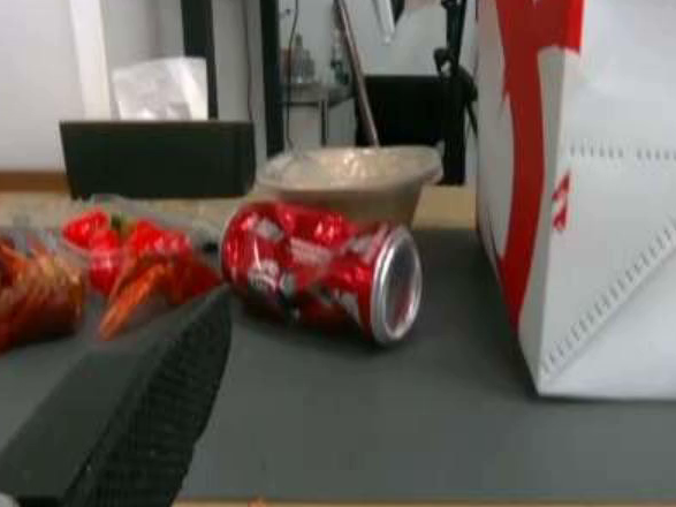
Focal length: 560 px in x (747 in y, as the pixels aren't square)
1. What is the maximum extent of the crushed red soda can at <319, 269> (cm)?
Roughly 14.5 cm.
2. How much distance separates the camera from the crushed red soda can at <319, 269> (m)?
The crushed red soda can at <319, 269> sits about 0.347 m away.
